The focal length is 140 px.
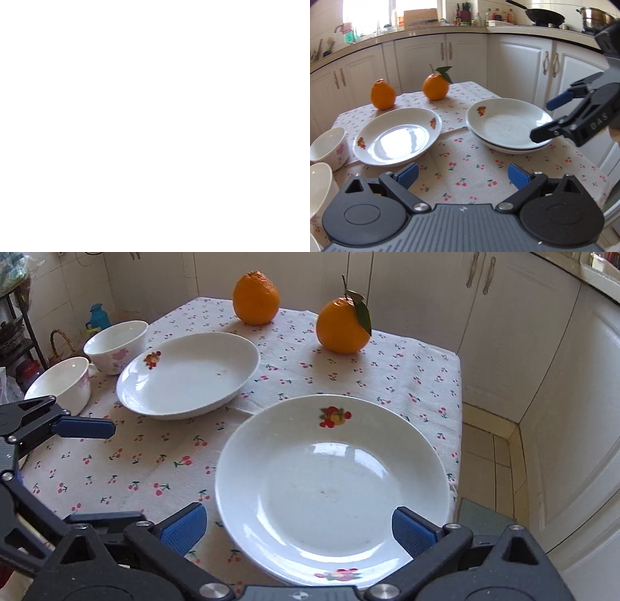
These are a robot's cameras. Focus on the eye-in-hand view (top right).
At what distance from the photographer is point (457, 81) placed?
115.8 centimetres

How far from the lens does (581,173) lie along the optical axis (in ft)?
0.61

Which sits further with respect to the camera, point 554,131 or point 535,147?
point 535,147

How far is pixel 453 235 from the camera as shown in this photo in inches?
1.62

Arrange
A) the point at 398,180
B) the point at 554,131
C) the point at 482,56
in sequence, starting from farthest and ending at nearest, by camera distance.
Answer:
the point at 482,56 > the point at 554,131 > the point at 398,180

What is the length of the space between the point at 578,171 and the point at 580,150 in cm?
62.7

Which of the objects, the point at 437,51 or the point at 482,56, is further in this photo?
the point at 482,56

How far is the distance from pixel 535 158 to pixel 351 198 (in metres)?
0.26

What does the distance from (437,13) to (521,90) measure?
1.15 meters

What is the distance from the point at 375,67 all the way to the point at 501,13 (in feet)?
4.28

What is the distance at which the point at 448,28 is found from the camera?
841 mm

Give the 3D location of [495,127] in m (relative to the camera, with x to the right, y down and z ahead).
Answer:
(0.066, -0.006, 0.293)

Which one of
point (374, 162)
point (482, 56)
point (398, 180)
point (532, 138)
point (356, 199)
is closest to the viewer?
point (356, 199)

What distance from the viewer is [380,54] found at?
77.1 cm

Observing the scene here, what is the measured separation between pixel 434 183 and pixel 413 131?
139 mm

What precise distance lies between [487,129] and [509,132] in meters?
0.04

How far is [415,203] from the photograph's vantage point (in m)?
0.06

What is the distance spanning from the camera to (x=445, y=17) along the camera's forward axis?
1177 mm

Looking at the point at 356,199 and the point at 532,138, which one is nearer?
the point at 356,199

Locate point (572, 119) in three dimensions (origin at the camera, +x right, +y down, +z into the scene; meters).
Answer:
(0.105, -0.010, 0.109)

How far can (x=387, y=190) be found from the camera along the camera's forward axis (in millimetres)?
75

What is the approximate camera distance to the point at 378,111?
389 millimetres

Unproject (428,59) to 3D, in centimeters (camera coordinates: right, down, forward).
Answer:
(-26.0, -52.4, 95.2)
